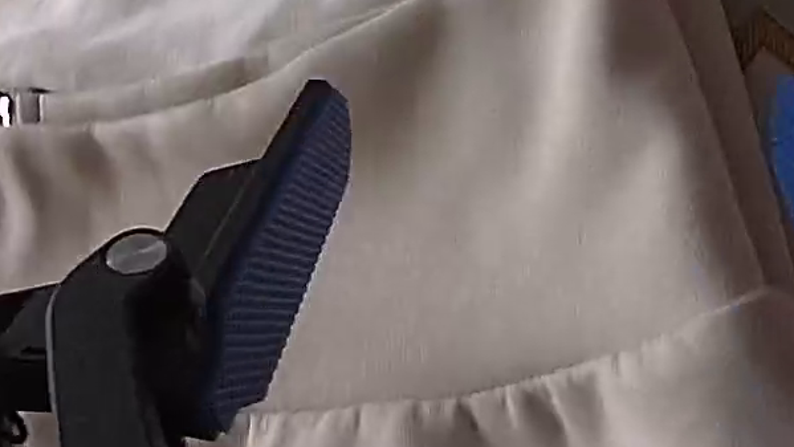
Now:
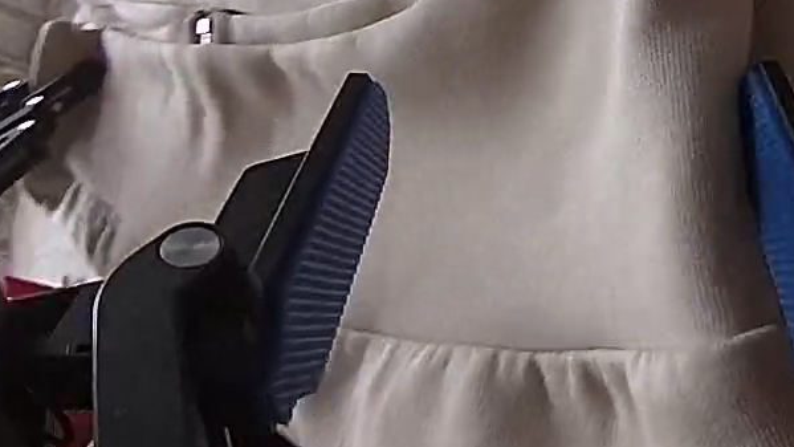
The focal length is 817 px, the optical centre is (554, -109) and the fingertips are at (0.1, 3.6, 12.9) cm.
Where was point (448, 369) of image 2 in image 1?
[362, 429]
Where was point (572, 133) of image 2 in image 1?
[490, 179]
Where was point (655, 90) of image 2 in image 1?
[616, 119]
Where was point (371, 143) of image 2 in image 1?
[330, 151]
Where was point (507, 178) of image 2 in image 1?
[410, 233]
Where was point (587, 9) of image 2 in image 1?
[494, 61]
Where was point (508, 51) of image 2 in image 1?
[397, 110]
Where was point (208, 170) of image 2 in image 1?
[16, 261]
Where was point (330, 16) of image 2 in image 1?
[173, 87]
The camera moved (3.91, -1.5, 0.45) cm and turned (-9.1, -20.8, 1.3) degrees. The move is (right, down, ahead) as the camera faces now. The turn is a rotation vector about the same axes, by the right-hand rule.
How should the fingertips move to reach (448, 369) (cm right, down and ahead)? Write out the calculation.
Same point in image 1: (362, 429)
Lens distortion: too large to triangulate
Depth by eye ≈ 15.2 cm
Right of the camera ≈ -2.3 cm
Down from the camera ≈ 10.2 cm
Offset = (right, down, depth) − fingertips = (-2.3, 10.2, 15.2) − (0.1, 3.6, 12.9) = (-2.4, 6.6, 2.3) cm
Between the fingers? no
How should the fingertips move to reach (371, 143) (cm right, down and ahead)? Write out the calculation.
Same point in image 1: (330, 151)
Lens distortion: noticeable, but triangulation still works here
Corrected for the turn = (330, 151) rotated by (9.1, 20.8, -1.3) degrees = (639, 9)
Disparity in x = 639 − 371 = 268 px
Pixels from centre = 639 − 554 = 85 px
Depth = (focal length × move right − pixels from centre × move ahead) ÷ disparity = (817 × 3.91 − 85 × 0.45) ÷ 268 = (3194.47 − 38.25) ÷ 268 = 3156.22 ÷ 268 = 11.8 cm
Right of the camera ≈ -2.8 cm
Down from the camera ≈ 3.8 cm
Offset = (right, down, depth) − fingertips = (-2.8, 3.8, 11.8) − (0.1, 3.6, 12.9) = (-2.9, 0.2, -1.1) cm
Between the fingers? maybe
